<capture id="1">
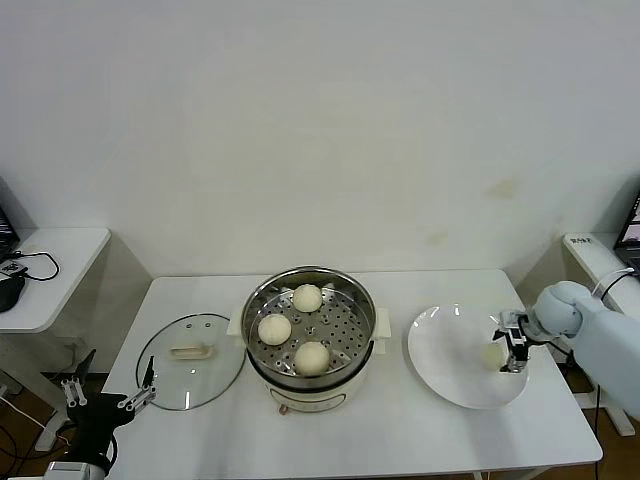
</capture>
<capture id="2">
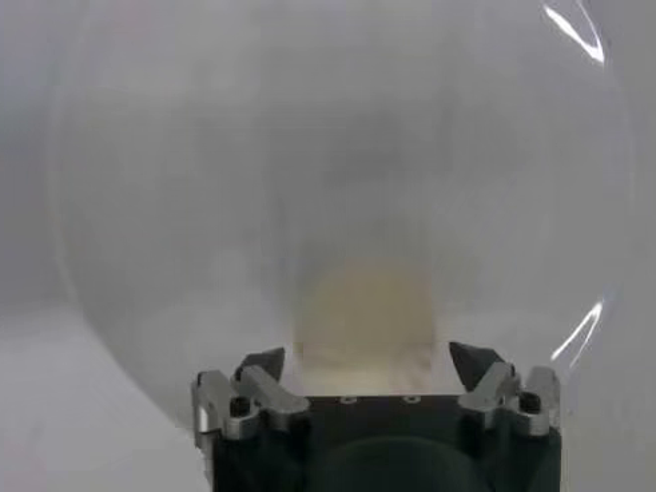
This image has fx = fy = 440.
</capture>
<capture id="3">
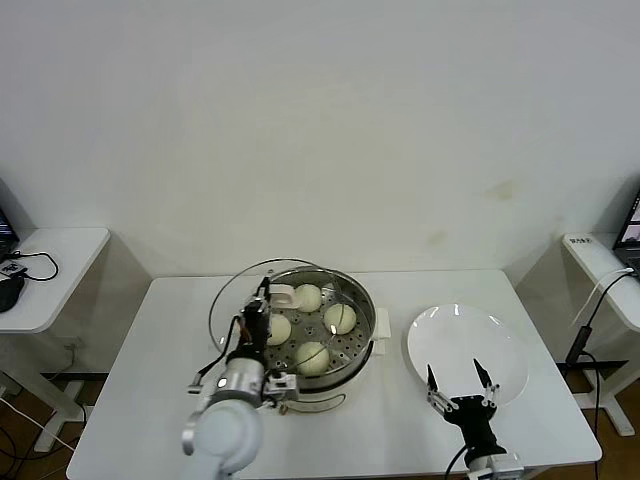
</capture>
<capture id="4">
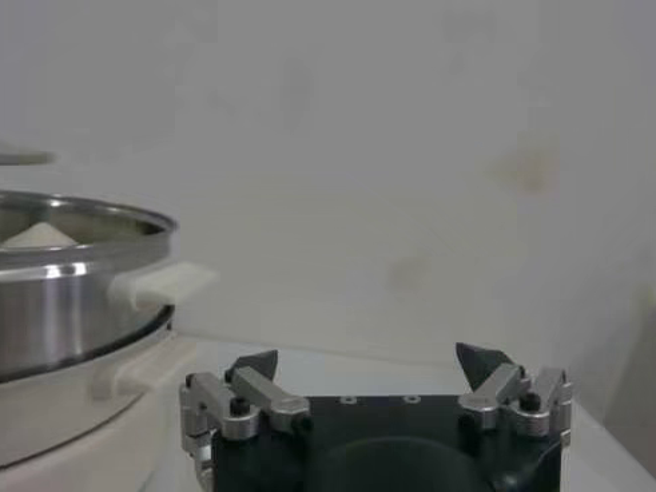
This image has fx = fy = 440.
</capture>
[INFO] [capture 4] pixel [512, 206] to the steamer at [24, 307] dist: 60.0 centimeters.
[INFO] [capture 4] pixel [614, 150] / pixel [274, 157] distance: 49.9 centimeters.
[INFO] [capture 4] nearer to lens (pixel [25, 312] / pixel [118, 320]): Pixel [25, 312].
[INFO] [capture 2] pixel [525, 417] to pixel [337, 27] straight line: 20.8 centimeters.
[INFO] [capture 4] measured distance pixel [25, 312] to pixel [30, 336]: 1.4 centimeters.
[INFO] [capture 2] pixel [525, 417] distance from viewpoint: 14.2 centimeters.
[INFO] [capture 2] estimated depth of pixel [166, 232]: 22.6 centimeters.
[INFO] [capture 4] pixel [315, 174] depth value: 65.8 centimeters.
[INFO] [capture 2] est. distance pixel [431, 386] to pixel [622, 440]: 15.3 centimeters.
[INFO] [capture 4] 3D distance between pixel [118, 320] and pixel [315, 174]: 40.9 centimeters.
